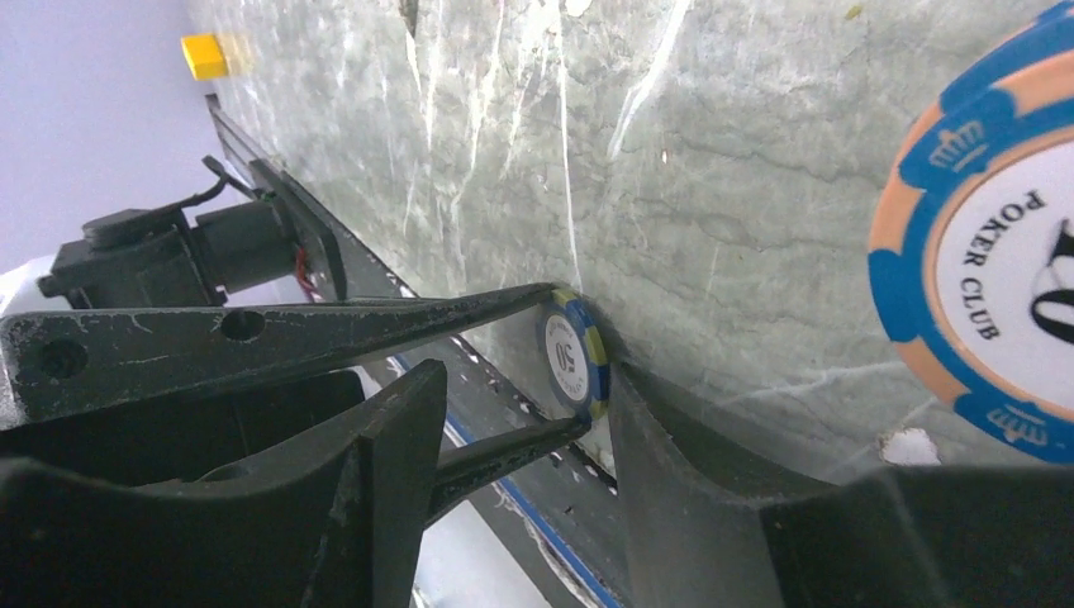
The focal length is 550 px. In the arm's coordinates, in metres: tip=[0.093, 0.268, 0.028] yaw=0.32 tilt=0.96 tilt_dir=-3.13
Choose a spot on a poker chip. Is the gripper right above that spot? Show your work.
Poker chip: at (569, 336)
Going straight down, the gripper lands at: (572, 347)
Error right in the image ≈ -0.003 m
Error up in the image ≈ 0.002 m
Image right, in the arm's axes = (cos(yaw), sin(yaw)) = (cos(0.32), sin(0.32)) = (0.949, 0.315)
Image up, in the arm's axes = (-sin(yaw), cos(yaw)) = (-0.315, 0.949)
Move = error right × image right + error up × image up = -0.003 × (0.949, 0.315) + 0.002 × (-0.315, 0.949) = (-0.003, 0.001) m
Target = tip + move = (0.093, 0.268) + (-0.003, 0.001) = (0.090, 0.269) m
Length of the move = √((-0.003)² + 0.001²) = 0.003 m
Lined up (within 0.02 m)? 0.003 < 0.02, so yes
